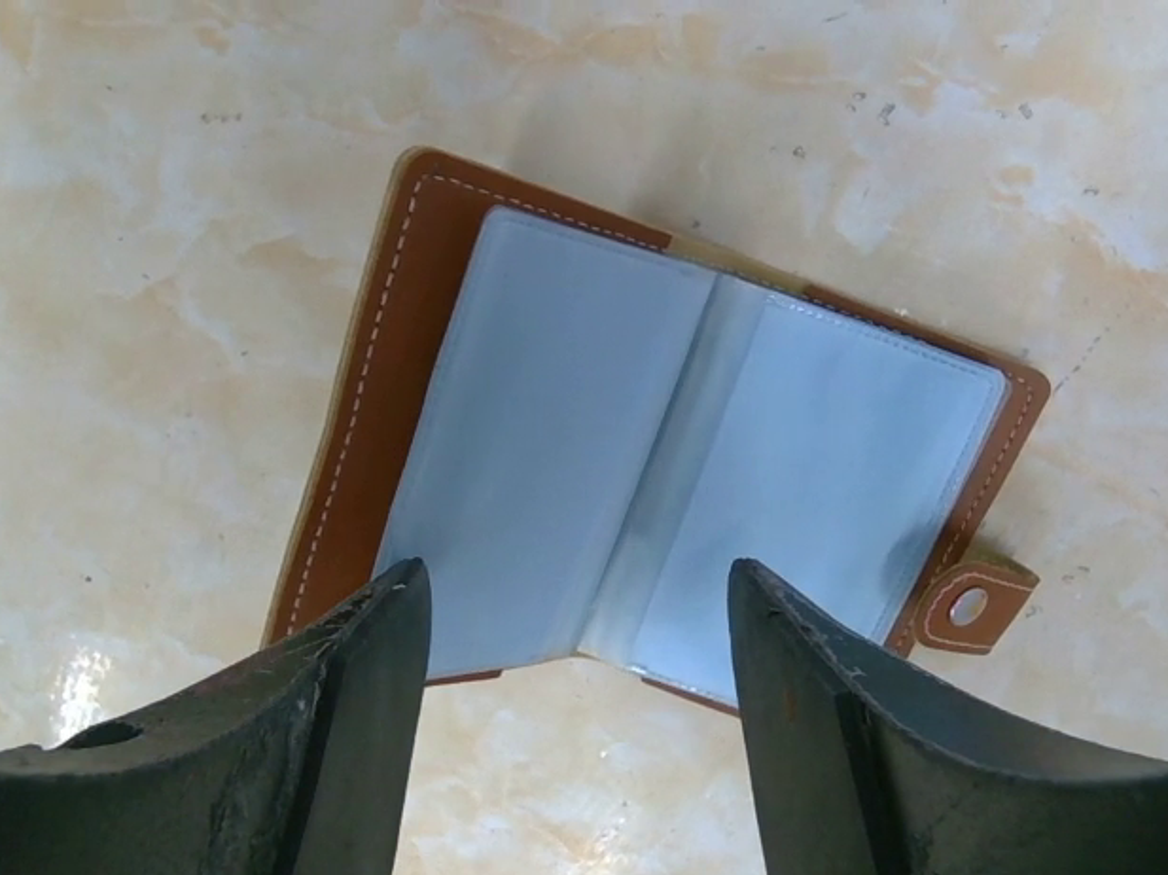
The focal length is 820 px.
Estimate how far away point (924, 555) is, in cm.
19.0
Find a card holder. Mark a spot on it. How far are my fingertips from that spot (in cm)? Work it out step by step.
Where the fingertips would meet: pixel (578, 573), depth ≈ 14.9 cm
Card holder: pixel (708, 336), depth ≈ 17.2 cm
Forward = object depth − fingertip depth = 17.2 − 14.9 = 2.3 cm
Right of the fingertips ≈ 2.7 cm
Down from the fingertips ≈ -4.6 cm
Straight-line distance = √(forward² + right² + down²) = √(2.3² + 2.7² + (-4.6)²) = 5.8 cm
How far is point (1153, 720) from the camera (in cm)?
20.6
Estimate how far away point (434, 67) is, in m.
0.17
